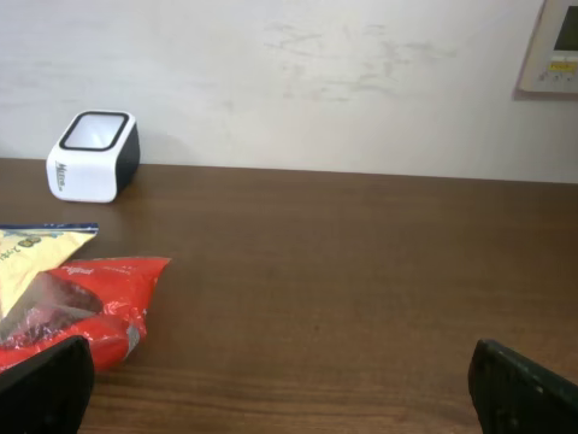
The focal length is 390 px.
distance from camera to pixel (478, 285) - 39.9 centimetres
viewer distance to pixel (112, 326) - 24.6 centimetres
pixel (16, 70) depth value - 55.8 centimetres
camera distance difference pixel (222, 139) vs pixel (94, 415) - 35.8 centimetres
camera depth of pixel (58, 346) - 8.3 centimetres
